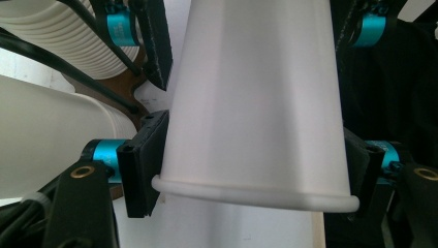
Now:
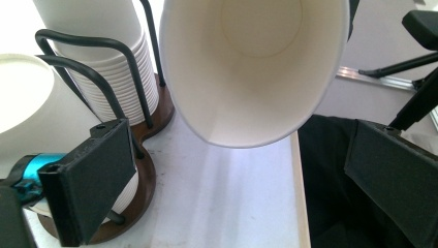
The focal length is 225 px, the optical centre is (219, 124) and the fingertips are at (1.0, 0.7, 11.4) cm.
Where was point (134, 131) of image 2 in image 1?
[119, 83]
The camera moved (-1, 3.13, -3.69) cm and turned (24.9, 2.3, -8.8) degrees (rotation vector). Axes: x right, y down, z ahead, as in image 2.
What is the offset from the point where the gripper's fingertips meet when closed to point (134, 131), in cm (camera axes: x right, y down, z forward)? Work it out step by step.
Match in image 1: (119, 83)
Lens distortion: small
Without the rotation = (119, 83) rotated by (-24.9, -2.3, 8.8) degrees = (108, 166)
Parallax in y = 166 - 131 = 35 px
Pixels from centre = 166 - 124 = 42 px
Depth = (focal length * move down - pixels from centre * move ahead) / parallax = (225 * 3.13 - 42 * (-3.69)) / 35 = (704.25 - (-154.98)) / 35 = 859.23 / 35 = 24.5 cm
Right of the camera = (x - centre x) * depth / focal length = (134 - 219) * 24.5 / 225 = -9.3 cm
Down from the camera = (y - centre y) * depth / focal length = (131 - 124) * 24.5 / 225 = 0.8 cm
From the fingertips = (right, down, depth) - fingertips = (-9.3, 0.8, 24.5) - (1.0, 0.7, 11.4) = (-10.3, 0.1, 13.1) cm
Between the fingers? no
